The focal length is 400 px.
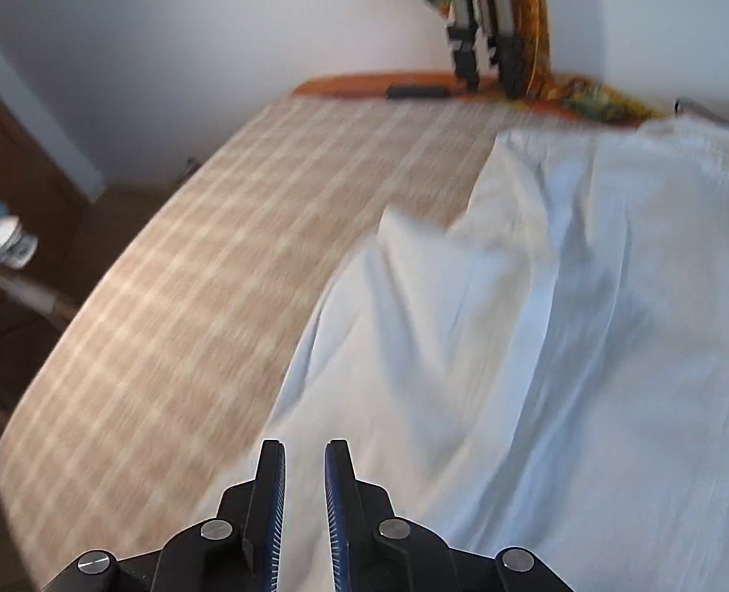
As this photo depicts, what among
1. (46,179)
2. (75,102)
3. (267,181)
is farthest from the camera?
(46,179)

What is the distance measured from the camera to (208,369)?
0.250 m

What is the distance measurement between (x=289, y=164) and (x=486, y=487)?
0.332m

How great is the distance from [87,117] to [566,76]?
3.755ft

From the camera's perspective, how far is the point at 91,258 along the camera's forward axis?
1070 mm

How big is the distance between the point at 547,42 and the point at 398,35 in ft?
0.590

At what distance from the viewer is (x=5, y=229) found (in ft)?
1.330

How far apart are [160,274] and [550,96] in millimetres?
413

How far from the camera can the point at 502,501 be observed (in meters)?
0.152

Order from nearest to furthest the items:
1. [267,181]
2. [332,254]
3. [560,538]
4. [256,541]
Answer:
[256,541] → [560,538] → [332,254] → [267,181]

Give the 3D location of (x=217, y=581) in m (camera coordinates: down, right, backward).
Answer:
(0.055, -0.027, -0.061)

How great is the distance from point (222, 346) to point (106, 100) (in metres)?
0.905

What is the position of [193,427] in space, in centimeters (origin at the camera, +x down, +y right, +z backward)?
(8.0, -10.4, -22.5)

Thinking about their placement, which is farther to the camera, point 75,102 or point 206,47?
point 75,102

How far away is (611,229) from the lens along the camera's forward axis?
0.736ft

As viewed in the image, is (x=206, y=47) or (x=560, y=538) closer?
(x=560, y=538)

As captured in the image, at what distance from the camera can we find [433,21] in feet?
1.232

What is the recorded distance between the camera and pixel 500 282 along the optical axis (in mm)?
210

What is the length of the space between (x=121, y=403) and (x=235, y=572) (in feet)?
0.803

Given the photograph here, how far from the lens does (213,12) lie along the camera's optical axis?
470 mm

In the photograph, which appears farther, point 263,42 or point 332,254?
point 263,42

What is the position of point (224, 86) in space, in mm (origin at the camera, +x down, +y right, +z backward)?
(-373, -225, -612)

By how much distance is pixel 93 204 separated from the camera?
4.102 feet
